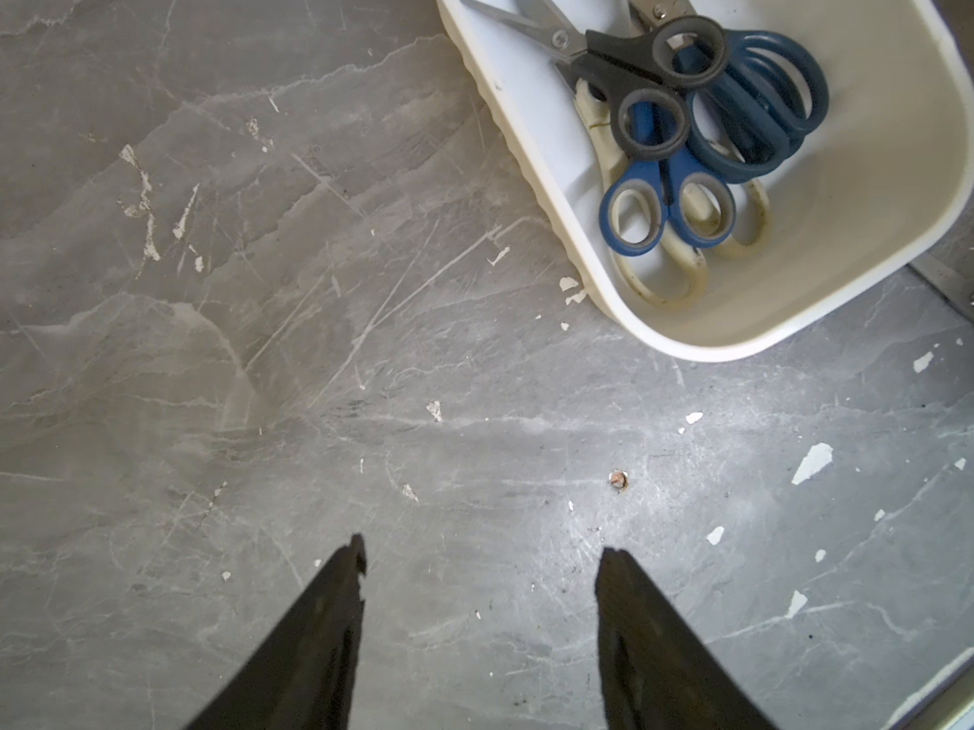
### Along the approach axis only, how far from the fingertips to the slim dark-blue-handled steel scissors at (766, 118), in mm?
I'd say 161 mm.

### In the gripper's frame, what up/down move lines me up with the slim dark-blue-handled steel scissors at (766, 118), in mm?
Move the gripper 77 mm up.

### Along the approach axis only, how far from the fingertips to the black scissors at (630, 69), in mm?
I'd say 175 mm.

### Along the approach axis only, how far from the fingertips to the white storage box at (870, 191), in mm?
I'd say 139 mm.

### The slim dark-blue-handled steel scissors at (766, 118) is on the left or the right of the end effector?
Right.

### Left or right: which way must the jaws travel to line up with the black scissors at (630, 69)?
Right for the black scissors at (630, 69).

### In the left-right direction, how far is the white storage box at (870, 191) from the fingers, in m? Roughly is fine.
Approximately 0.18 m right.

